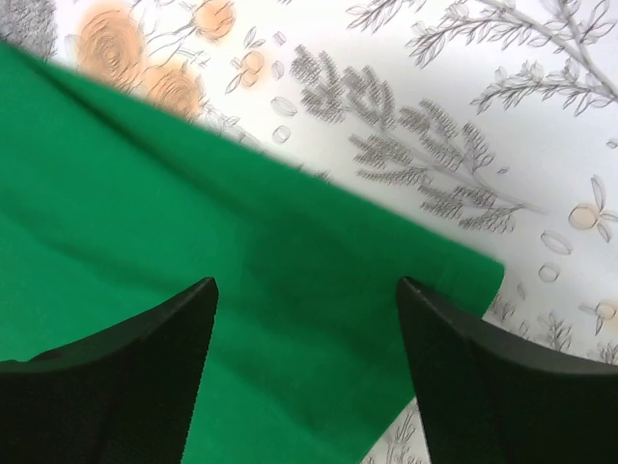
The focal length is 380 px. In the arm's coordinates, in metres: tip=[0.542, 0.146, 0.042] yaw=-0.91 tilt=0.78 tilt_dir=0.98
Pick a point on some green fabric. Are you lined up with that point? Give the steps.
Green fabric: at (127, 203)
Going straight down, the gripper lands at: (315, 277)
Error right in the image ≈ -0.098 m
Error up in the image ≈ 0.029 m
Image right, in the arm's axes = (cos(yaw), sin(yaw)) = (cos(-0.91), sin(-0.91)) = (0.614, -0.790)
Image up, in the arm's axes = (-sin(yaw), cos(yaw)) = (0.790, 0.614)
Move = error right * image right + error up * image up = -0.098 * (0.614, -0.790) + 0.029 * (0.790, 0.614) = (-0.037, 0.095) m
Target = tip + move = (0.542, 0.146) + (-0.037, 0.095) = (0.505, 0.241) m
Distance to move = sqrt((-0.037)^2 + 0.095^2) = 0.102 m
Lined up (within 0.02 m)? 0.102 >= 0.02, so no
